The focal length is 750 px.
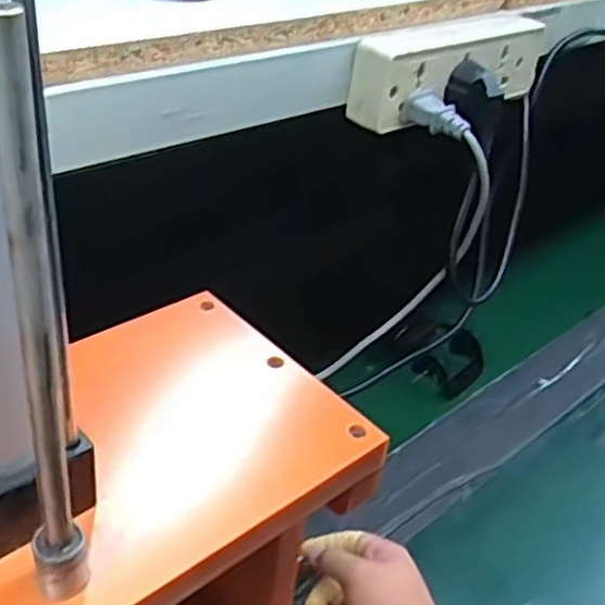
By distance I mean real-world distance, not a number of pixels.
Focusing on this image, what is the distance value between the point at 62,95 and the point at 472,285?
411 mm

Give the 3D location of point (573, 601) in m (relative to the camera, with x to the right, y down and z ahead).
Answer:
(0.231, 0.254, 0.652)

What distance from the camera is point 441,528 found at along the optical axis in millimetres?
705

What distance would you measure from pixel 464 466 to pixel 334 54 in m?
0.471

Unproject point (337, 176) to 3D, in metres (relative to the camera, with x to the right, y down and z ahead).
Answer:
(0.030, -0.109, 0.641)

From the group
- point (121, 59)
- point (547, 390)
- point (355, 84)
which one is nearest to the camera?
point (121, 59)

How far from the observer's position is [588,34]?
2.014ft

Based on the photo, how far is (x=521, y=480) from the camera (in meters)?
0.752

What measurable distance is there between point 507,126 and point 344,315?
0.220 metres

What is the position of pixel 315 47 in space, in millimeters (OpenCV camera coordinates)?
(7, -148, 428)

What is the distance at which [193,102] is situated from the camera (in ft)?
1.259

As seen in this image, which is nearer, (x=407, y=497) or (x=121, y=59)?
(x=121, y=59)

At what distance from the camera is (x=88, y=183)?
2.553 feet

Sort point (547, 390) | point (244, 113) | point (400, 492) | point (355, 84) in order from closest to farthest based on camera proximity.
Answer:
point (244, 113)
point (355, 84)
point (400, 492)
point (547, 390)

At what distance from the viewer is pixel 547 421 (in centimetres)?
84.2

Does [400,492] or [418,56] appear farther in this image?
[400,492]

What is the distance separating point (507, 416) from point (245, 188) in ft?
1.231

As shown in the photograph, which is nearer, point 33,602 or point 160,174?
point 33,602

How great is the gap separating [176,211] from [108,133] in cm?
41.1

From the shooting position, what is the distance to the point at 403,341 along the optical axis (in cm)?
86.1

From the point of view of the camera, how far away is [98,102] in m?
0.348

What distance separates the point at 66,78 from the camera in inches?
13.17

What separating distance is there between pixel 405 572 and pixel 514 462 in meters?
0.234
